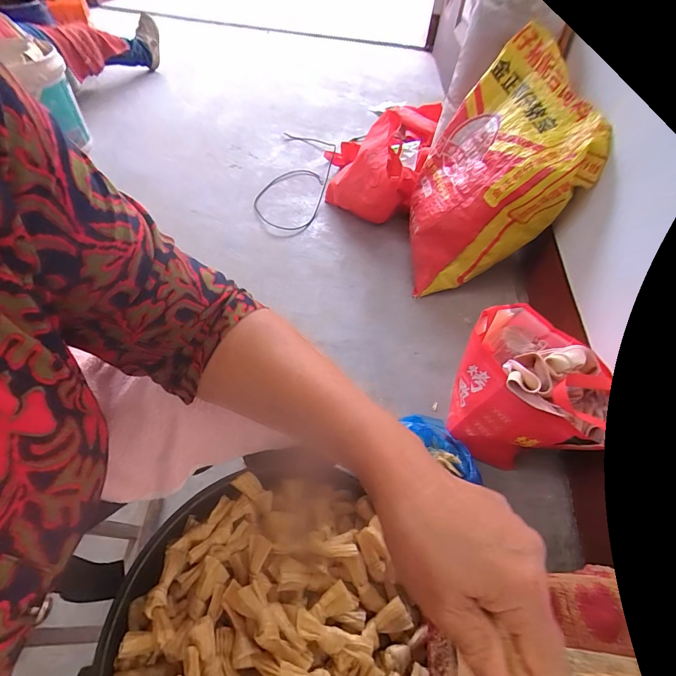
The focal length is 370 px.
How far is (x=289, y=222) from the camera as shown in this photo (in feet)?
4.01

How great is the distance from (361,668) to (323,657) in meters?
0.03

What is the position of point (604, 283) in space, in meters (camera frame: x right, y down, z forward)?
(0.737, -0.149, 1.015)

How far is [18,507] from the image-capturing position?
6.61 inches

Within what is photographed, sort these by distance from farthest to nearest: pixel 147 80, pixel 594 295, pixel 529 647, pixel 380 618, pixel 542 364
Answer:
pixel 147 80 → pixel 594 295 → pixel 542 364 → pixel 380 618 → pixel 529 647

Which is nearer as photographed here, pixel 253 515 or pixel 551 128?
pixel 253 515

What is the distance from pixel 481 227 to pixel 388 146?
1.226 feet

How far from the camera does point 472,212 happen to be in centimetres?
93.6

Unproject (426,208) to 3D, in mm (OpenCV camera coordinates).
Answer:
(251, -366, 1040)

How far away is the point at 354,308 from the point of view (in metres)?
1.02

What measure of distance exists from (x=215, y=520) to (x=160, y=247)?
0.925 feet

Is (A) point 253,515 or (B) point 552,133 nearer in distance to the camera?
(A) point 253,515

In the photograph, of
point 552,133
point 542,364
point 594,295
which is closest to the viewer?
point 542,364

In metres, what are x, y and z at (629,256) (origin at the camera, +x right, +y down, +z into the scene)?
(0.751, -0.211, 0.947)

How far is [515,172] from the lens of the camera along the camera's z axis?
853 millimetres

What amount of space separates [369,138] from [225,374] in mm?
1154

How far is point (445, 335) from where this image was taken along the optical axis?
3.130 ft

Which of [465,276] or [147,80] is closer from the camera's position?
[465,276]

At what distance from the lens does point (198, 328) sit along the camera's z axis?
0.887 ft

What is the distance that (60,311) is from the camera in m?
0.20

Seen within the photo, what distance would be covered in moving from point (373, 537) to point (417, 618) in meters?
0.08

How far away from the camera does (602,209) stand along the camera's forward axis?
89.4 cm

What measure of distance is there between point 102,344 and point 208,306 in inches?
2.81
